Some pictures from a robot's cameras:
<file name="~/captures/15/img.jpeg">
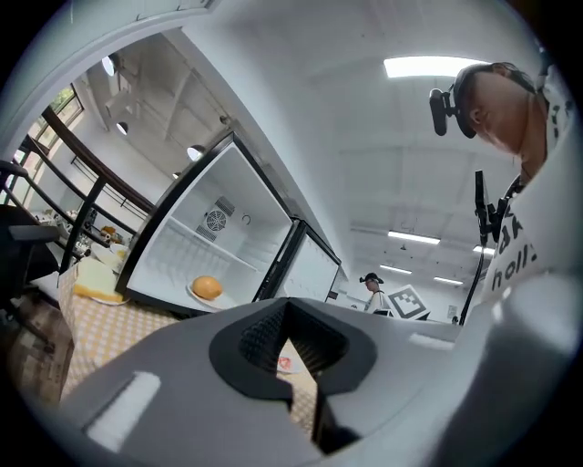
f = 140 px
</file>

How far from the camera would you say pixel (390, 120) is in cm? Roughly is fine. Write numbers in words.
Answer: One hundred fifty centimetres.
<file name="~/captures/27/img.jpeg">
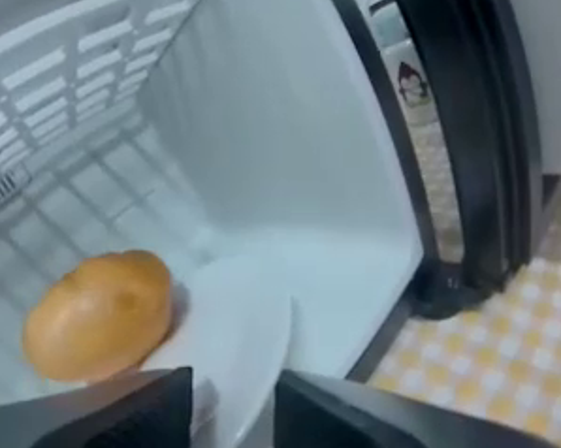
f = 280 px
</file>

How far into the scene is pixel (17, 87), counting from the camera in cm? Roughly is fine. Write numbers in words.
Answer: Eight centimetres.
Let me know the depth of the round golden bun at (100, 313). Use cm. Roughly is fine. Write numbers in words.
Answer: Thirteen centimetres.
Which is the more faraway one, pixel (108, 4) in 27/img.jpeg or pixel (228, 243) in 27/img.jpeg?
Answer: Pixel (228, 243) in 27/img.jpeg.
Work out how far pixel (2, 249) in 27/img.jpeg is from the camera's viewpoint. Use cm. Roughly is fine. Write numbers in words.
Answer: Seventeen centimetres.
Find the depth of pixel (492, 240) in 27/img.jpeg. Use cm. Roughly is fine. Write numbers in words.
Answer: Thirteen centimetres.
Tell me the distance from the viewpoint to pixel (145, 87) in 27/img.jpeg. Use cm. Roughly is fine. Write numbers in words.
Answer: Twenty centimetres.
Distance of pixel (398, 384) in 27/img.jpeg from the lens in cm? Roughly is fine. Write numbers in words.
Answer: Fifteen centimetres.
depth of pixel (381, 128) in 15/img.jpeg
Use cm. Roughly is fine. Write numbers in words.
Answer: One hundred sixty-nine centimetres.
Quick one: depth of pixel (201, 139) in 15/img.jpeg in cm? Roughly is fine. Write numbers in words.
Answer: Two hundred seventy-four centimetres.
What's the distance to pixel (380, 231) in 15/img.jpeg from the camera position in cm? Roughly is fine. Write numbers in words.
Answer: Three hundred eighty-six centimetres.
